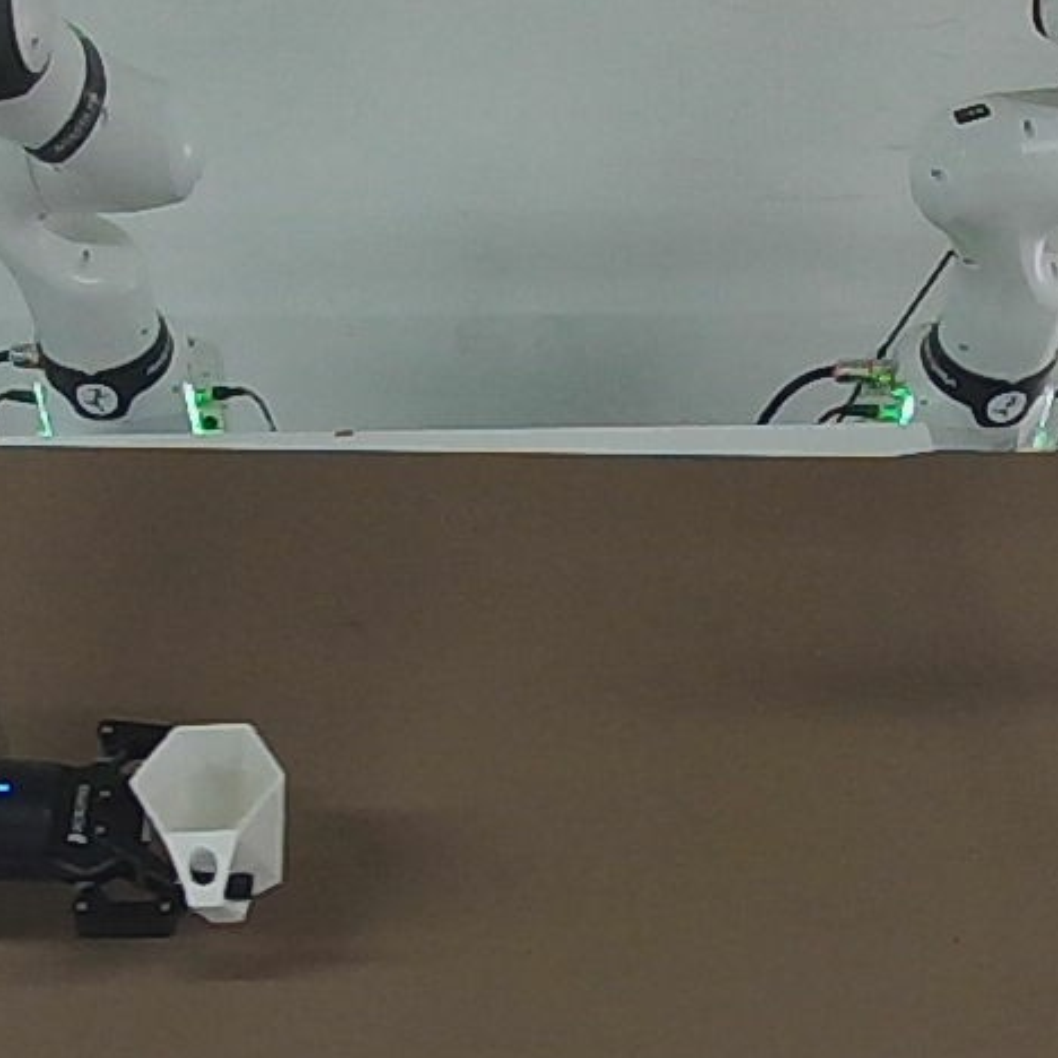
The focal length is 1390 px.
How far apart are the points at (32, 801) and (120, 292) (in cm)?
58.3
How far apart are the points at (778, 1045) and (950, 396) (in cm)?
68.9
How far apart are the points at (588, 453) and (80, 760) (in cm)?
51.6
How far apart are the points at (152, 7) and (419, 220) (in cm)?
38.8
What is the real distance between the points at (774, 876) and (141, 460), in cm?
67.0
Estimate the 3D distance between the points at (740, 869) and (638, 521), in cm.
34.8
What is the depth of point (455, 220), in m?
1.759
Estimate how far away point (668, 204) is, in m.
1.754
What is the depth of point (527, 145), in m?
1.678
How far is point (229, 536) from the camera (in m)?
1.182
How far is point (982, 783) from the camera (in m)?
1.048
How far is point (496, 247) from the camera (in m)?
1.783
